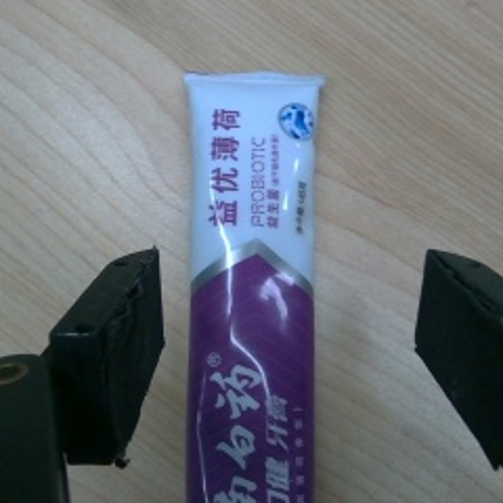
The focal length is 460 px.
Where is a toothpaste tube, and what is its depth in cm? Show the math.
Position in the image: (254, 110)
Edge pixels: (191, 288), (311, 288)
Apparent size = 311 - 191 = 120 px
Physical size: about 3.4 cm
Distance from the camera = focal length * physical size / apparent size = 460 * 3.4 / 120 = 13.0 cm
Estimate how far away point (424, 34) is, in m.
0.162
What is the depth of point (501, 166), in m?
0.152
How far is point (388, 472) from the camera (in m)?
0.131
